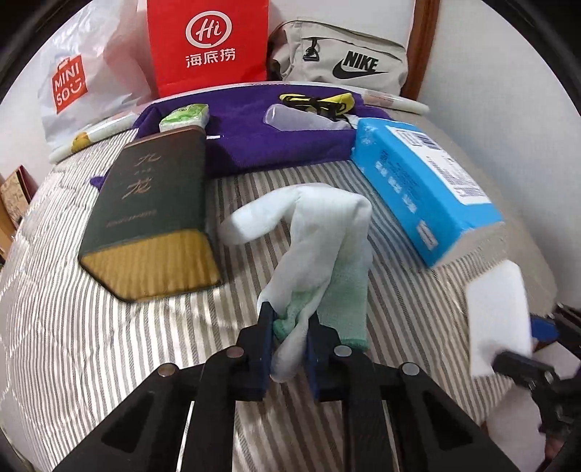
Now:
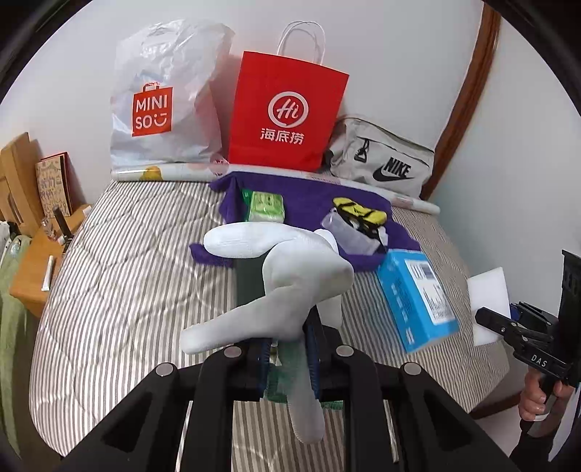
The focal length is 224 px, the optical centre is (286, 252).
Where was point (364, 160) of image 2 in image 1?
[316, 58]
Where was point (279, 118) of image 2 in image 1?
[200, 40]
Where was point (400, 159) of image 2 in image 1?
[362, 53]
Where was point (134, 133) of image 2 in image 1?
[58, 110]
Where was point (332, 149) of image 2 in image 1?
[277, 59]
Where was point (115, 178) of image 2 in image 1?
[53, 162]
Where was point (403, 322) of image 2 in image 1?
[409, 216]
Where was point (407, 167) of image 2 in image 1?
[373, 61]
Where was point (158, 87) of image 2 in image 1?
[69, 60]
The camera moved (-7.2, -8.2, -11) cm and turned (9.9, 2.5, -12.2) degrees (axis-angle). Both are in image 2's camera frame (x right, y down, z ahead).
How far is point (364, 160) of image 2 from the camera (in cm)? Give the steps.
Match in image 1: (316, 58)
Lens distortion: too large to triangulate
Depth ≈ 49.6 cm
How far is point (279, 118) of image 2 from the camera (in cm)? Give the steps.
Match in image 1: (200, 40)
Lens distortion: too large to triangulate
Depth ≈ 41.5 cm
